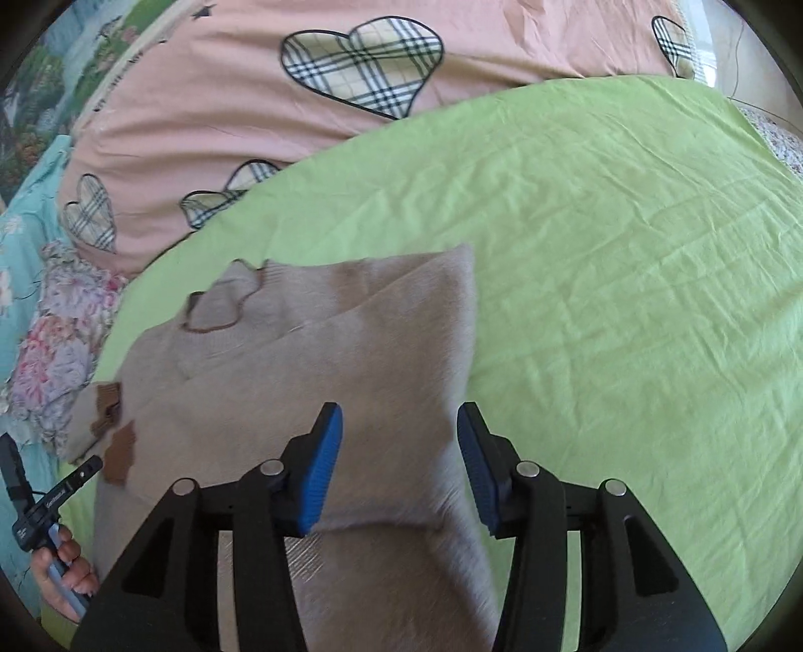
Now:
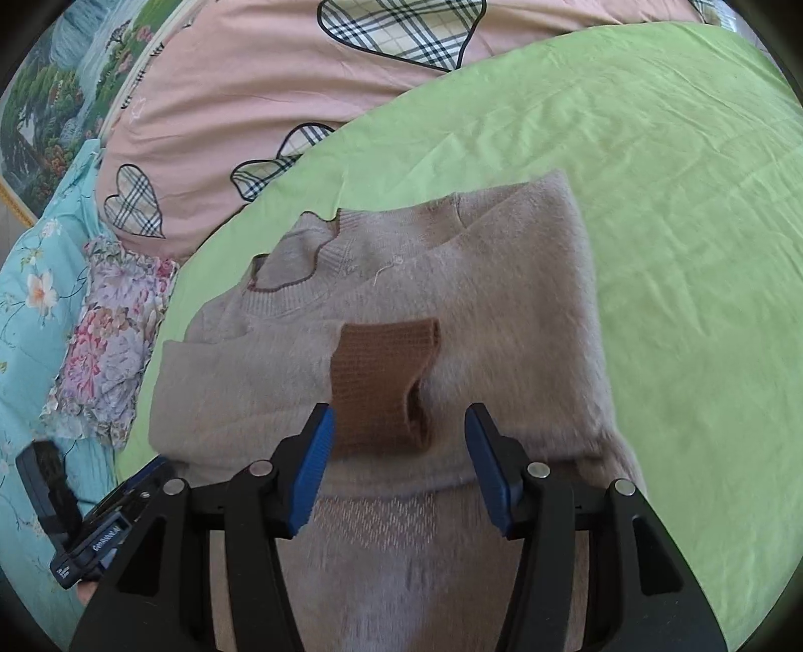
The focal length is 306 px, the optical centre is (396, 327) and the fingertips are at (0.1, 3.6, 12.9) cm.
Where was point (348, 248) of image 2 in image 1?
[267, 302]
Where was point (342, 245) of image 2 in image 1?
[263, 299]
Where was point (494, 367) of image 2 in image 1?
[370, 437]
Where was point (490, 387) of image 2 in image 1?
[364, 454]
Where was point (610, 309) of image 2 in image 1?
[484, 392]
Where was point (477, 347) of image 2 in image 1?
[360, 415]
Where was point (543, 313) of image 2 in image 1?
[418, 392]
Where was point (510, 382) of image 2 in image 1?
[380, 452]
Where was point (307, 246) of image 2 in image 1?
[234, 295]
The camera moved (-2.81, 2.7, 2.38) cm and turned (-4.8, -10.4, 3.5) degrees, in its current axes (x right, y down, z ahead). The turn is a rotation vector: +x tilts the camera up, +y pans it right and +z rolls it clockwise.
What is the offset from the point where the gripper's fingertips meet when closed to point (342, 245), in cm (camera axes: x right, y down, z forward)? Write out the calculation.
Match in image 1: (263, 299)
Lens distortion: too large to triangulate
Estimated depth ≈ 24.0 cm
Right of the camera ≈ -4.4 cm
Down from the camera ≈ -6.7 cm
From the fingertips = (right, down, depth) - fingertips = (-4.4, -6.7, 24.0) - (0.1, 3.6, 12.9) = (-4.5, -10.3, 11.1) cm
Would the fingertips close on that exact spot? no
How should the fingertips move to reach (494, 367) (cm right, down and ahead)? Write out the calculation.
Match in image 1: (370, 437)
Lens distortion: too large to triangulate
Estimated depth ≈ 13.3 cm
Right of the camera ≈ 4.4 cm
Down from the camera ≈ 1.9 cm
From the fingertips = (right, down, depth) - fingertips = (4.4, 1.9, 13.3) - (0.1, 3.6, 12.9) = (4.3, -1.7, 0.4) cm
Would the fingertips close on that exact spot? maybe
